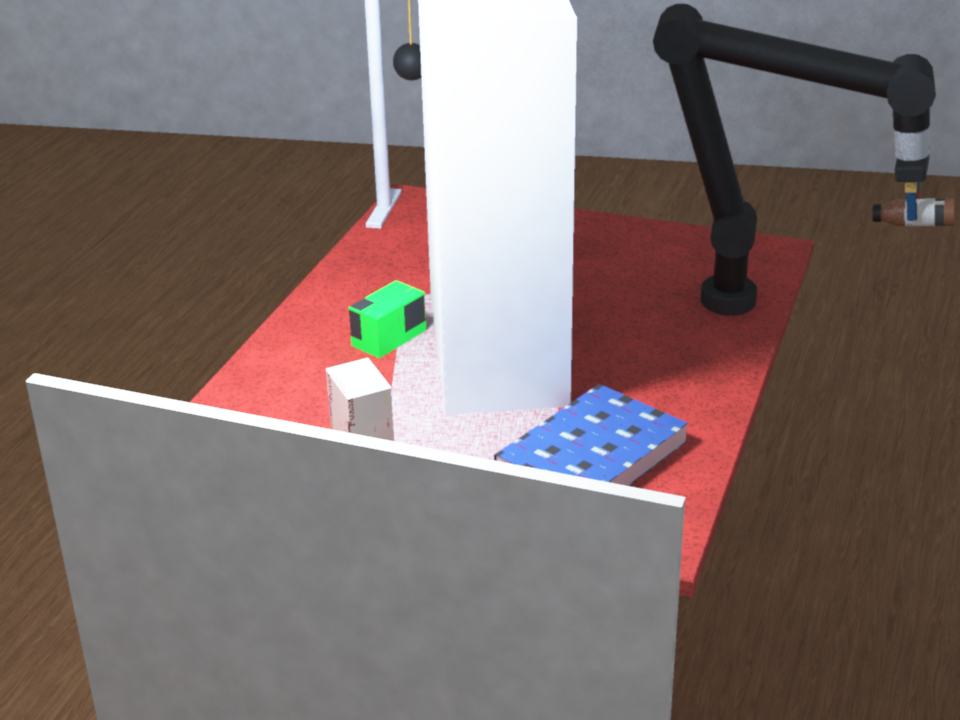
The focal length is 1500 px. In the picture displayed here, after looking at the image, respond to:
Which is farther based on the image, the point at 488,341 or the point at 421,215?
the point at 421,215

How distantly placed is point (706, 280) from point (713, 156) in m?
0.257

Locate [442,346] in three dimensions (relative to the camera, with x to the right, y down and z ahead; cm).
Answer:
(-5.7, -2.1, 229.4)

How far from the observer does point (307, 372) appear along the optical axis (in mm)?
2469

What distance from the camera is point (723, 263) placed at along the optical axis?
2572 millimetres

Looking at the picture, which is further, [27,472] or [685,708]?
[27,472]

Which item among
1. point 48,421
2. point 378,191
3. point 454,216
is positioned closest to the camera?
point 48,421

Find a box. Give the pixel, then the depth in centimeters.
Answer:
[387,319], 248.2 centimeters

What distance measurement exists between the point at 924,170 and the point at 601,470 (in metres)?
0.739

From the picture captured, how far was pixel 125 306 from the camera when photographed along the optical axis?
436.2cm

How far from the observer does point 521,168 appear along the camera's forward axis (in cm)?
214.4

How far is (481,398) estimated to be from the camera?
92.30 inches

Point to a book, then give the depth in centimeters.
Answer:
[599, 439], 222.9 centimeters

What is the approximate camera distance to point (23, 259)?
4624 mm

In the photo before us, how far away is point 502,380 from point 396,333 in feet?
0.868

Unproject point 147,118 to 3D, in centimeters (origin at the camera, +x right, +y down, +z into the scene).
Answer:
(-120.5, -87.5, 543.2)

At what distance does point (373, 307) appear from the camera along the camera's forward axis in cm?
249.3

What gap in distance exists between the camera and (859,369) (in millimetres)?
3997

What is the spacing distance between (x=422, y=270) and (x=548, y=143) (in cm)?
68.2
